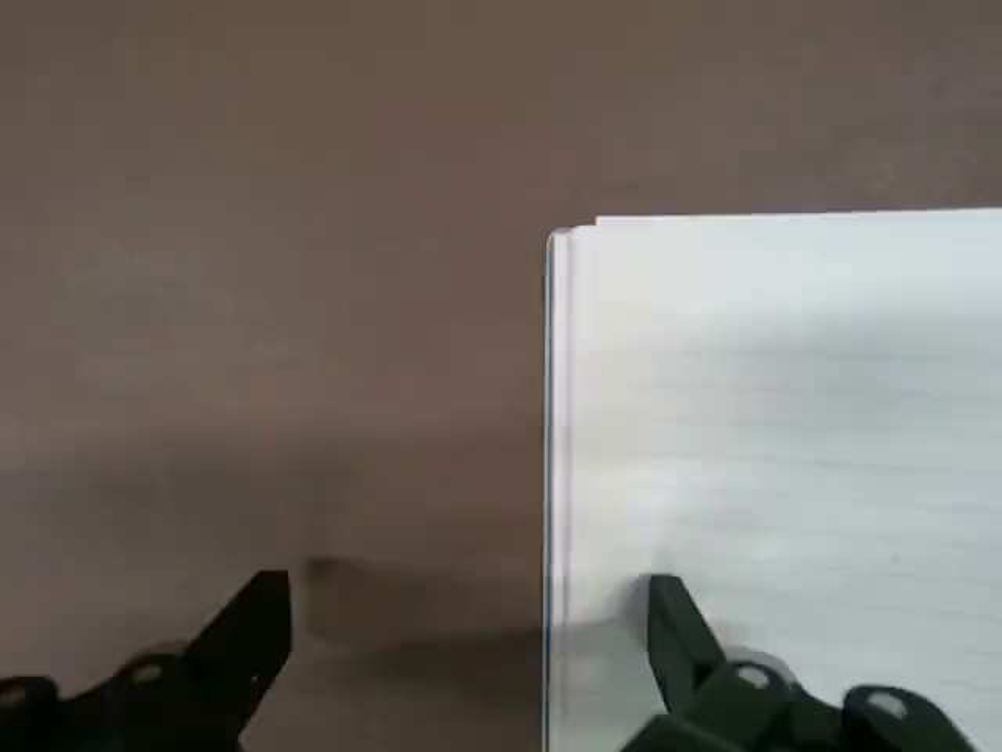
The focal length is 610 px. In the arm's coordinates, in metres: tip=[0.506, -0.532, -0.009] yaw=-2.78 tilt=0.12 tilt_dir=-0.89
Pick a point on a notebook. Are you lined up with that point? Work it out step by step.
Notebook: pixel (774, 387)
Spot straight below the gripper: (471, 581)
Error right in the image ~ 0.071 m
Error up in the image ~ 0.050 m
Image right, in the arm's axes = (cos(yaw), sin(yaw)) = (cos(-2.78), sin(-2.78)) = (-0.935, -0.354)
Image up, in the arm's axes = (-sin(yaw), cos(yaw)) = (0.354, -0.935)
Move = error right * image right + error up * image up = 0.071 * (-0.935, -0.354) + 0.050 * (0.354, -0.935) = (-0.049, -0.072) m
New position = tip + move = (0.506, -0.532) + (-0.049, -0.072) = (0.457, -0.604) m
Distance to move = sqrt((-0.049)**2 + (-0.072)**2) = 0.087 m
Lined up (within 0.02 m)? 0.087 >= 0.02, so no
